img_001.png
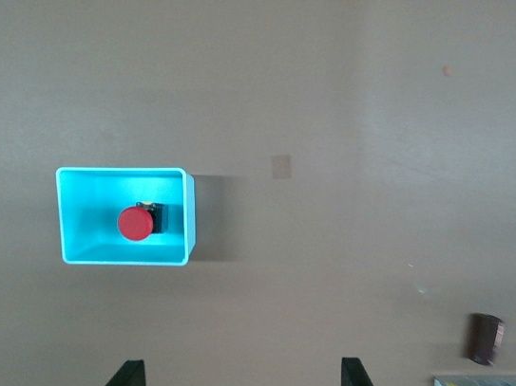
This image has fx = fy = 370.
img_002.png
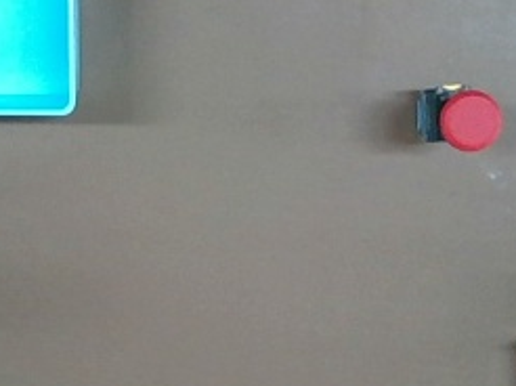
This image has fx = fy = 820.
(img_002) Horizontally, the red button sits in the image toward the right.
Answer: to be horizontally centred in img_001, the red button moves right.
